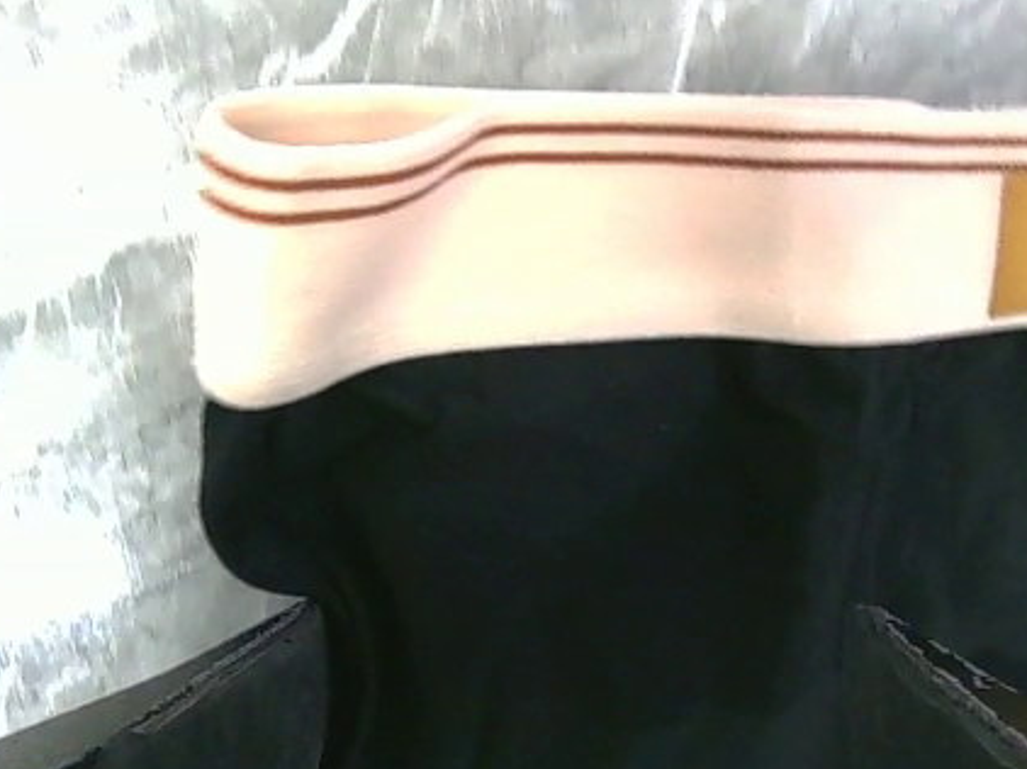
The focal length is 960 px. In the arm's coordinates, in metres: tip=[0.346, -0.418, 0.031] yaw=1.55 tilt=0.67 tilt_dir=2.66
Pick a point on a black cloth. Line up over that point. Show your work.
Black cloth: pixel (587, 563)
Going straight down, the gripper lands at: (565, 591)
Gap right in the picture ≈ 0.004 m
Gap up in the picture ≈ 0.005 m
Picture right, in the arm's axes = (cos(yaw), sin(yaw)) = (cos(1.55), sin(1.55)) = (0.021, 1.000)
Picture up, in the arm's axes = (-sin(yaw), cos(yaw)) = (-1.000, 0.021)
Move = gap right × picture right + gap up × picture up = 0.004 × (0.021, 1.000) + 0.005 × (-1.000, 0.021) = (-0.005, 0.004) m
Goal = tip + move = (0.346, -0.418) + (-0.005, 0.004) = (0.341, -0.414) m
Distance to move = √((-0.005)² + 0.004²) = 0.006 m
Lined up already (within 0.02 m)? 0.006 < 0.02, so yes
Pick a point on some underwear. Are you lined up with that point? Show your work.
Underwear: pixel (609, 393)
Going straight down, the gripper lands at: (565, 591)
Gap right in the picture ≈ 0.008 m
Gap up in the picture ≈ 0.033 m
Picture right, in the arm's axes = (cos(yaw), sin(yaw)) = (cos(1.55), sin(1.55)) = (0.021, 1.000)
Picture up, in the arm's axes = (-sin(yaw), cos(yaw)) = (-1.000, 0.021)
Move = gap right × picture right + gap up × picture up = 0.008 × (0.021, 1.000) + 0.033 × (-1.000, 0.021) = (-0.033, 0.009) m
Goal = tip + move = (0.346, -0.418) + (-0.033, 0.009) = (0.313, -0.409) m
Distance to move = √((-0.033)² + 0.009²) = 0.034 m
Lined up (within 0.02 m)? 0.034 ≥ 0.02, so no
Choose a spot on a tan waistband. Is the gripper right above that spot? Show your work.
Tan waistband: pixel (380, 222)
Going straight down, the gripper lands at: (565, 591)
Gap right in the picture ≈ -0.027 m
Gap up in the picture ≈ 0.059 m
Picture right, in the arm's axes = (cos(yaw), sin(yaw)) = (cos(1.55), sin(1.55)) = (0.021, 1.000)
Picture up, in the arm's axes = (-sin(yaw), cos(yaw)) = (-1.000, 0.021)
Move = gap right × picture right + gap up × picture up = -0.027 × (0.021, 1.000) + 0.059 × (-1.000, 0.021) = (-0.060, -0.026) m
Goal = tip + move = (0.346, -0.418) + (-0.060, -0.026) = (0.286, -0.444) m
Distance to move = √((-0.060)² + (-0.026)²) = 0.065 m
Lined up (within 0.02 m)? 0.065 ≥ 0.02, so no
